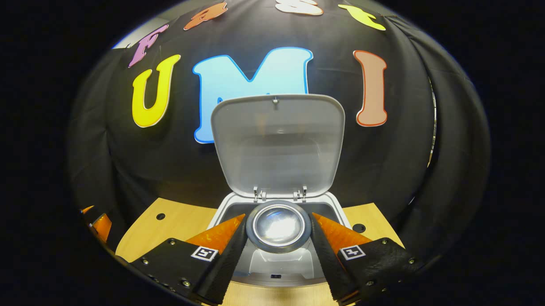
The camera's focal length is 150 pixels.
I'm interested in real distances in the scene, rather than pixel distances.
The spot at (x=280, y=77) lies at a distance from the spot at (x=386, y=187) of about 641 mm.
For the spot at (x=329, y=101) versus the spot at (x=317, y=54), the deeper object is the spot at (x=317, y=54).
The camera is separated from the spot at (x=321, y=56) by 295 mm.
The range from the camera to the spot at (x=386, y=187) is 463 mm.
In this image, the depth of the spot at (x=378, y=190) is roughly 476 mm.
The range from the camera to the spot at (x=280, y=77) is 318 mm.
